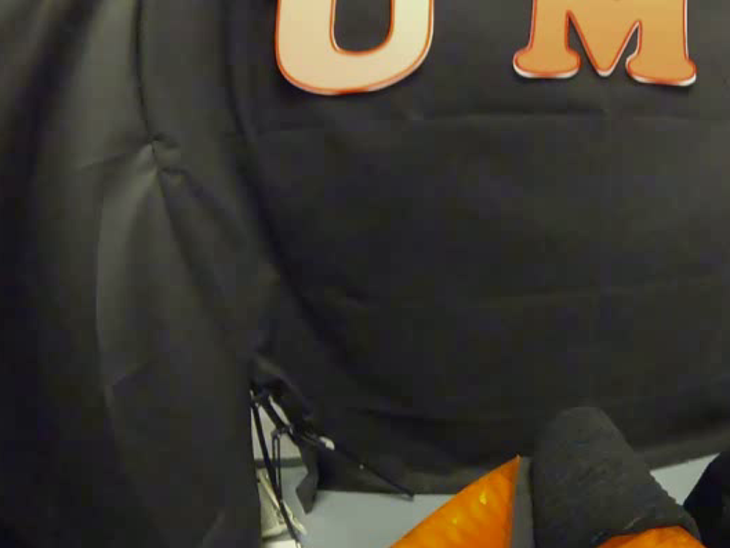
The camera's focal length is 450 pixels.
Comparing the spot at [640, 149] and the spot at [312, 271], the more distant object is the spot at [312, 271].
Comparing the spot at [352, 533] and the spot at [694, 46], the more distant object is the spot at [352, 533].
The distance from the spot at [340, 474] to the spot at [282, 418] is 30.4 cm.
